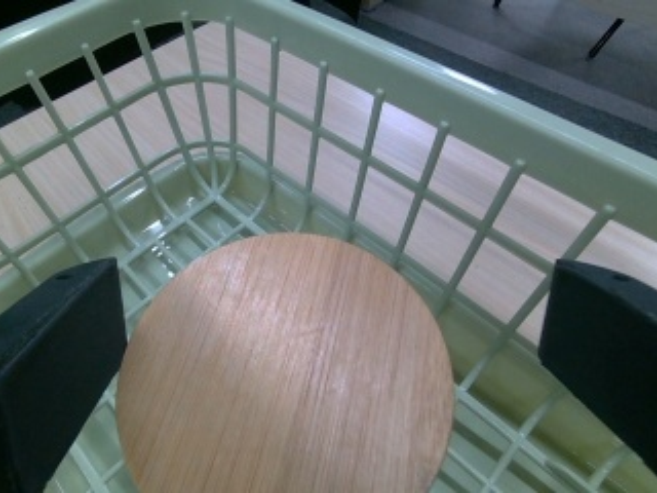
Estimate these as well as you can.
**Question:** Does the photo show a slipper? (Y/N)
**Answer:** N

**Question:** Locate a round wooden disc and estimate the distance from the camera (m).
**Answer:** (286, 364), 0.090 meters

